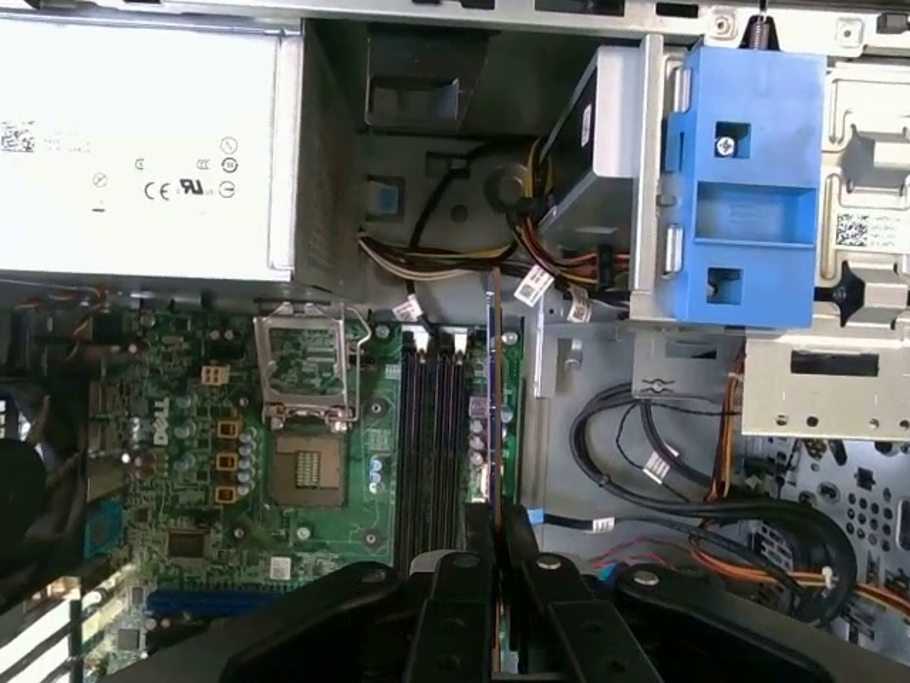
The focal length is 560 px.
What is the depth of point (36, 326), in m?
0.255
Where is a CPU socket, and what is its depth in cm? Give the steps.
Location: (306, 468)
Edges: (270, 470), (344, 470)
Size in pixels = 344 − 270 = 74 px
True size ≈ 4.2 cm
Depth = focal length × true size / size in pixels = 560 × 4.2 / 74 = 31.8 cm
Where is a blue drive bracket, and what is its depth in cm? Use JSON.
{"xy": [738, 185], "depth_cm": 16.6}
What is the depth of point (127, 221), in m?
0.173
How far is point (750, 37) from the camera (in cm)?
16.7
